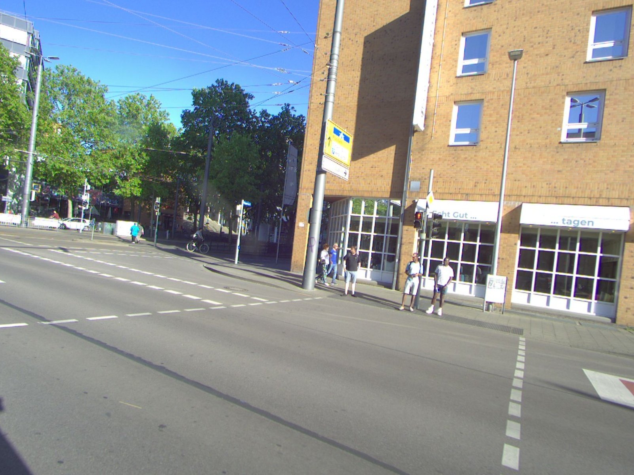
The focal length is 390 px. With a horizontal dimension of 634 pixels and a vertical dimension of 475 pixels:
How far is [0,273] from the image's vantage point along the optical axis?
9125 mm

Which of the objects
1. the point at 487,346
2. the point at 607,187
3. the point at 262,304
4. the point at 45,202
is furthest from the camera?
the point at 45,202

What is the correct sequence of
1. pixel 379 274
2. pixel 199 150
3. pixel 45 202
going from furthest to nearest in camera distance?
pixel 45 202 → pixel 199 150 → pixel 379 274

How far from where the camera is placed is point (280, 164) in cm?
5490

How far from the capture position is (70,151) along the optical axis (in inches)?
1786

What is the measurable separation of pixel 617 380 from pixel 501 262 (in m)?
8.71

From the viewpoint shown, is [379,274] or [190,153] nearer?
[379,274]

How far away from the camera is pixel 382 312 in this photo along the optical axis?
38.5ft

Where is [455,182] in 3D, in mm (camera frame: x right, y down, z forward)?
(5639, -2133, 16257)

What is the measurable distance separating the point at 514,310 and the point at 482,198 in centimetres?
429

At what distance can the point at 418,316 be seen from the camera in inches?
469

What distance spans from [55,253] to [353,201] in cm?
1301

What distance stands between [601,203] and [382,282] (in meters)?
8.32

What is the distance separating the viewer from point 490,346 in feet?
27.8

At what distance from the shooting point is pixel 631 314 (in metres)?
13.4

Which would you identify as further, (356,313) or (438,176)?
(438,176)

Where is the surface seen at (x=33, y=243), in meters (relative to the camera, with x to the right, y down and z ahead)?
(-13.65, 0.29, 18.22)

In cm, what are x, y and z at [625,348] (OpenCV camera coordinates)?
(776, 271, 1017)

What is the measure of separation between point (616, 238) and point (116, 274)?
55.3ft

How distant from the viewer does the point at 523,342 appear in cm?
962

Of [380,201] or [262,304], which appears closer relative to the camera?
[262,304]

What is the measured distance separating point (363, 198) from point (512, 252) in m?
6.56

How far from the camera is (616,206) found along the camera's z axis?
13.8 metres
